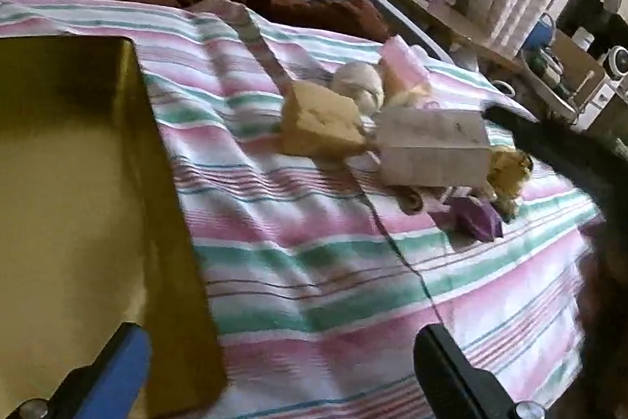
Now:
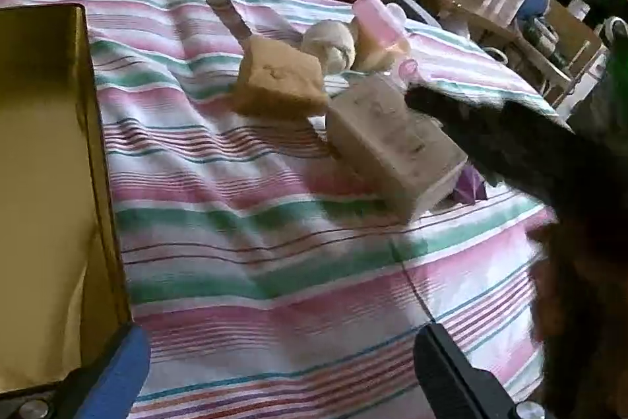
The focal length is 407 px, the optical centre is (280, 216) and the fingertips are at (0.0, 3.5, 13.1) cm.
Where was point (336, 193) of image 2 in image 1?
[374, 233]
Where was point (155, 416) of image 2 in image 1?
out of view
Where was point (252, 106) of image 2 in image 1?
[296, 148]
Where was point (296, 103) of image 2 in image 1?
[341, 146]
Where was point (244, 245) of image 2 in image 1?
[293, 281]
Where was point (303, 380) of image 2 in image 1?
[349, 405]
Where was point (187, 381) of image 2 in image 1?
[248, 408]
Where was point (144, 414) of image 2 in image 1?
out of view
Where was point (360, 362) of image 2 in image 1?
[399, 388]
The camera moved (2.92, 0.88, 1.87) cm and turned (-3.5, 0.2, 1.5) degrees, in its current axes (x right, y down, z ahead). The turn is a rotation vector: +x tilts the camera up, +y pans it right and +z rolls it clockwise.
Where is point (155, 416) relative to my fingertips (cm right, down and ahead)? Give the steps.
In image 1: out of view, so can't triangulate
Depth ≈ 15.8 cm
Right of the camera ≈ -5.5 cm
Down from the camera ≈ 8.8 cm
Offset = (right, down, depth) − fingertips = (-5.5, 8.8, 15.8) − (0.0, 3.5, 13.1) = (-5.5, 5.3, 2.7) cm
Between the fingers? no
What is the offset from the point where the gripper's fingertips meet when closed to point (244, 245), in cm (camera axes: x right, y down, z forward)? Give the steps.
In image 1: (293, 281)
Lens distortion: small
Corrected for the turn = (293, 281) rotated by (3.5, -0.2, -1.5) degrees = (293, 255)
Disparity in x = 293 − 244 = 49 px
Pixels from centre = 293 − 280 = 13 px
Depth = (focal length × move right − pixels from centre × move ahead) ÷ disparity = (407 × 2.92 − 13 × 1.87) ÷ 49 = (1188.44 − 24.31) ÷ 49 = 1164.13 ÷ 49 = 23.8 cm
Right of the camera = (x − centre x) × depth ÷ focal length = (244 − 280) × 23.8 ÷ 407 = -2.1 cm
Down from the camera = (y − centre y) × depth ÷ focal length = (245 − 216) × 23.8 ÷ 407 = 1.7 cm
Offset = (right, down, depth) − fingertips = (-2.1, 1.7, 23.8) − (0.0, 3.5, 13.1) = (-2.1, -1.8, 10.7) cm
Between the fingers? no
